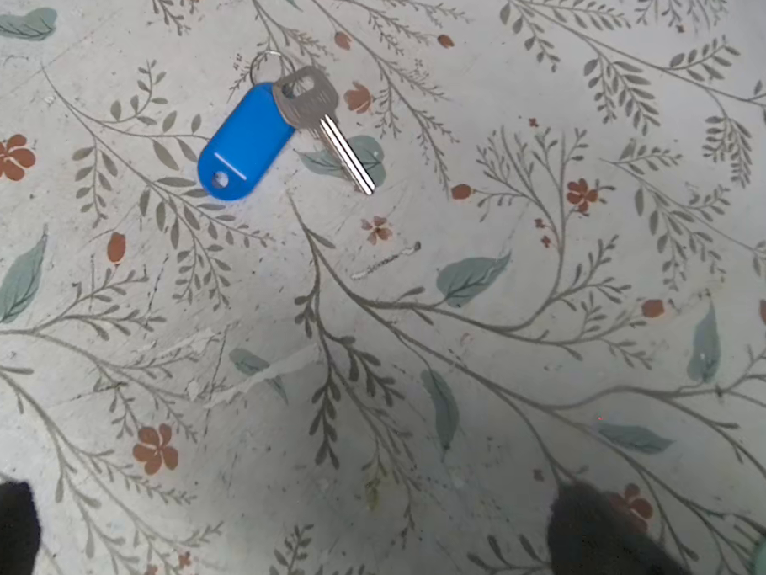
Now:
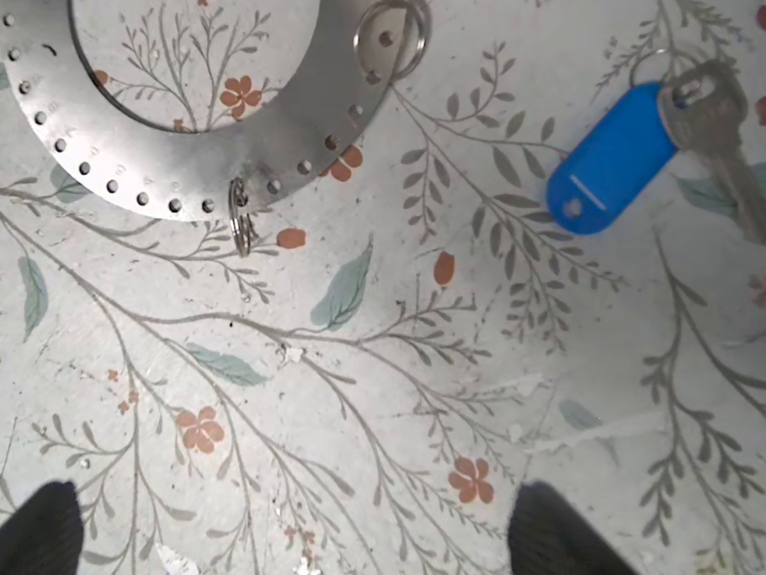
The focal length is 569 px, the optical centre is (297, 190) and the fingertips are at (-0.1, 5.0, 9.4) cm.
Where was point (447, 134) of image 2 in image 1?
[112, 133]
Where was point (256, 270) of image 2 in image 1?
out of view
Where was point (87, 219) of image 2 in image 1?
out of view
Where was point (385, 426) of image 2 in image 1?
[65, 411]
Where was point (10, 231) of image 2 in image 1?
out of view
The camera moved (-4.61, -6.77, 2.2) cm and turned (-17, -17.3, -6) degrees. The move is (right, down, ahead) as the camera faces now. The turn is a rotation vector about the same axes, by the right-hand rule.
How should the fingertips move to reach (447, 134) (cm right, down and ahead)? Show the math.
Same point in image 1: (112, 133)
Lens distortion: small
Without the rotation = (112, 133) rotated by (17, 17.3, 6) degrees = (300, -53)
Shift in y = -53 - 134 = -187 px
Pixels from centre = -53 - 190 = -243 px
Depth = (focal length * move down - pixels from centre * move ahead) / shift = (569 * (-6.77) - (-243) * 2.2) / (-187) = (-3852.13 - (-534.6)) / (-187) = -3317.53 / (-187) = 17.7 cm
Right of the camera = (x - centre x) * depth / focal length = (447 - 297) * 17.7 / 569 = 4.7 cm
Down from the camera = (y - centre y) * depth / focal length = (134 - 190) * 17.7 / 569 = -1.7 cm
From the fingertips = (right, down, depth) - fingertips = (4.7, -1.7, 17.7) - (-0.1, 5.0, 9.4) = (4.8, -6.7, 8.3) cm
Between the fingers? no
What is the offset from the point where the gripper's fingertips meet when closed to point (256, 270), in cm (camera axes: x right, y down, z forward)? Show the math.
Same point in image 1: out of view, so can't triangulate
Depth by eye ~ 18.6 cm
Right of the camera ~ -1.4 cm
Down from the camera ~ 2.4 cm
From the fingertips = (right, down, depth) - fingertips = (-1.4, 2.4, 18.6) - (-0.1, 5.0, 9.4) = (-1.3, -2.6, 9.2) cm
Between the fingers? no
